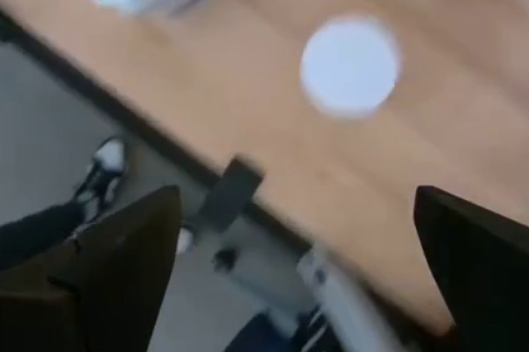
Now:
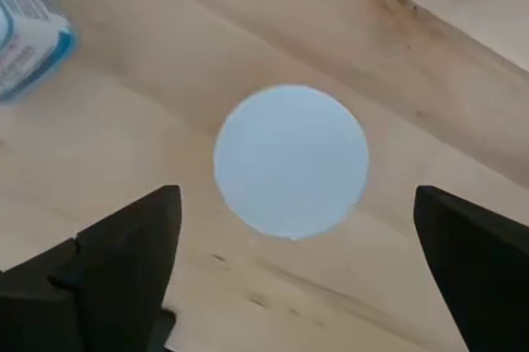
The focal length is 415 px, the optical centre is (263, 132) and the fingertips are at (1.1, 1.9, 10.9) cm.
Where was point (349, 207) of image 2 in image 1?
[380, 104]
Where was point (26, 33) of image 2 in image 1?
out of view
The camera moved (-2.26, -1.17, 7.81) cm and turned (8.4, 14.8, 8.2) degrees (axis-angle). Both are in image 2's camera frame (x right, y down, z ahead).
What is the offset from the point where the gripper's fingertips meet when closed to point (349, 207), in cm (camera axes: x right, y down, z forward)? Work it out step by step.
In image 1: (380, 104)
Lens distortion: small
Corrected for the turn = (380, 104) rotated by (-8.4, -14.8, -8.2) degrees = (269, 157)
Parallax in x = 269 − 349 = -80 px
Pixels from centre = 269 − 263 = 6 px
Depth = (focal length × move right − pixels from centre × move ahead) ÷ parallax = (415 × (-2.26) − 6 × 7.81) ÷ (-80) = (-937.9 − 46.86) ÷ (-80) = -984.76 ÷ (-80) = 12.3 cm
Right of the camera = (x − centre x) × depth ÷ focal length = (349 − 263) × 12.3 ÷ 415 = 2.5 cm
Down from the camera = (y − centre y) × depth ÷ focal length = (207 − 132) × 12.3 ÷ 415 = 2.2 cm
From the fingertips = (right, down, depth) − fingertips = (2.5, 2.2, 12.3) − (1.1, 1.9, 10.9) = (1.4, 0.3, 1.4) cm
If I closed now, would that point be between the fingertips? maybe
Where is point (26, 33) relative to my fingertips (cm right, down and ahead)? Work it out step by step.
In image 1: out of view, so can't triangulate
Estimated depth ≈ 13.5 cm
Right of the camera = (x − centre x) × depth ÷ focal length = (26 − 263) × 13.5 ÷ 415 = -7.7 cm
Down from the camera = (y − centre y) × depth ÷ focal length = (33 − 132) × 13.5 ÷ 415 = -3.2 cm
From the fingertips = (right, down, depth) − fingertips = (-7.7, -3.2, 13.5) − (1.1, 1.9, 10.9) = (-8.8, -5.1, 2.6) cm
If I closed now, would that point be between the fingertips? no
